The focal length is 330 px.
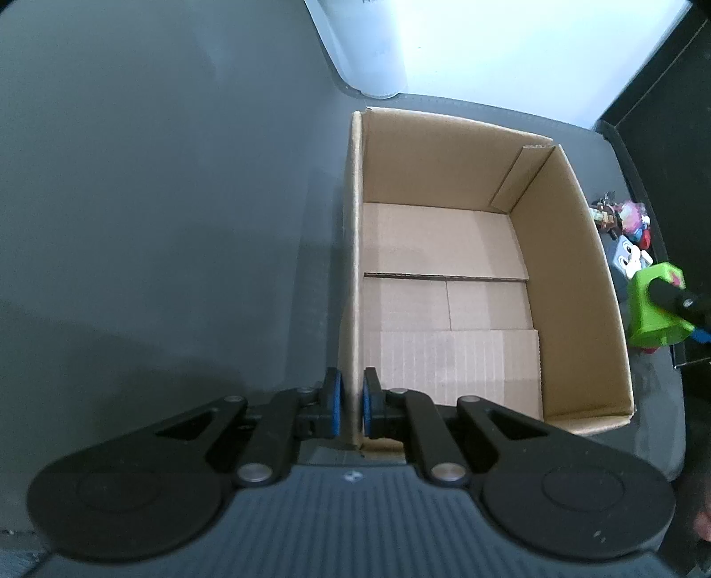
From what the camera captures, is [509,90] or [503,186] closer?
[503,186]

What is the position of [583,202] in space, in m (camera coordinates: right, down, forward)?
(0.144, -0.063, 0.175)

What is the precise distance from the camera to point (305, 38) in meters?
0.224

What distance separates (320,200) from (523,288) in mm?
174

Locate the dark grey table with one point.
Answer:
(156, 222)

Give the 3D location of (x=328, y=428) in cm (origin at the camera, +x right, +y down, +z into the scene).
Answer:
(-1.1, 4.0, 9.6)

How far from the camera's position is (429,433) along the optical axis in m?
0.075

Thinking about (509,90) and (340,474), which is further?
(509,90)

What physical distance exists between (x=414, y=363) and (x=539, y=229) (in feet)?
0.453

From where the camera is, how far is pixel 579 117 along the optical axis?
0.326 meters

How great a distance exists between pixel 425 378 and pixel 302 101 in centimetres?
23.0

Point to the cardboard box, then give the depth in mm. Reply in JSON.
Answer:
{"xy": [573, 275], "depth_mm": 188}

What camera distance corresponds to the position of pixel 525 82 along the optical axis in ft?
0.974

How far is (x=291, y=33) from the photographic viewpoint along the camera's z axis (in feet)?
0.641

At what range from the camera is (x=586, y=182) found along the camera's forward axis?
28.5cm

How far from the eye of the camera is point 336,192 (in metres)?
0.254

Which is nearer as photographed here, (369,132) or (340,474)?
(340,474)

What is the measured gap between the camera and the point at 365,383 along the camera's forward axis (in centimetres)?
12.4

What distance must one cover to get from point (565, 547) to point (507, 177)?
0.794 feet
